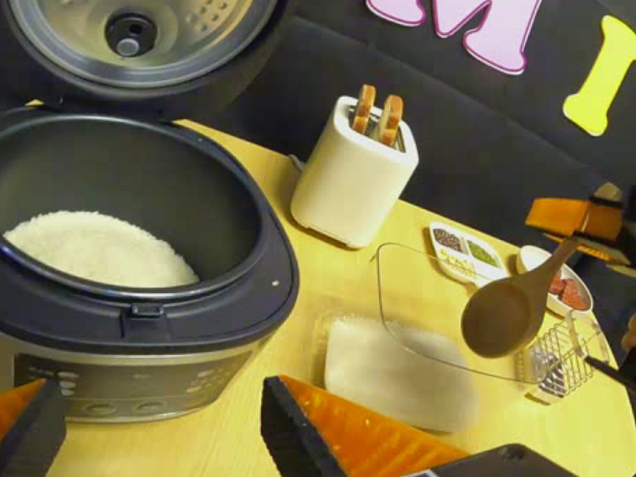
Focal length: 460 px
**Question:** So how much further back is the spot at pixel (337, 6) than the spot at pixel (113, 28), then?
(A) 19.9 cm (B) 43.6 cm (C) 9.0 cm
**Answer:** (B) 43.6 cm

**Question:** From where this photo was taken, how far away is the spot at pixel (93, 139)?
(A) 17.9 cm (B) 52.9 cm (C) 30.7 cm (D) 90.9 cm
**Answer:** (C) 30.7 cm

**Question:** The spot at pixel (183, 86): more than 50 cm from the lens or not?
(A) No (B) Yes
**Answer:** (A) No

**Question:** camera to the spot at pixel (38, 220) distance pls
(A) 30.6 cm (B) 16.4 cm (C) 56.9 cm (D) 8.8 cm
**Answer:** (A) 30.6 cm

